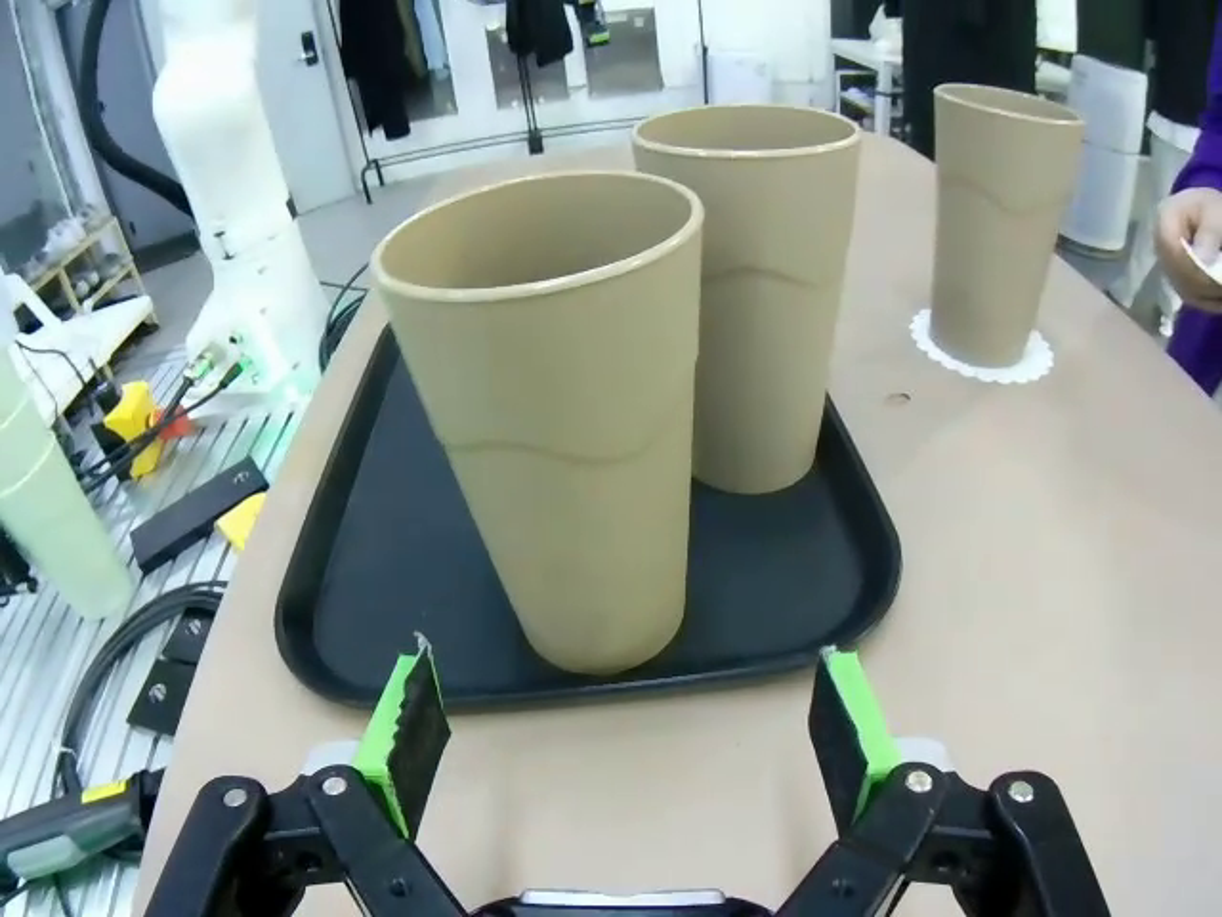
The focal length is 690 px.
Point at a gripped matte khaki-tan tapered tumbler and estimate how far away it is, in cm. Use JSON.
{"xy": [541, 297], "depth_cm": 13.8}
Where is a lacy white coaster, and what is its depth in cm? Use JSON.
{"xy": [1033, 367], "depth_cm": 36.6}
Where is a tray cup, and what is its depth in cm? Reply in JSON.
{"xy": [1007, 144], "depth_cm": 27.7}
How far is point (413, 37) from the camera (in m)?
2.978
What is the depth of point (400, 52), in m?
2.979
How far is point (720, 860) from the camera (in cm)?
19.3
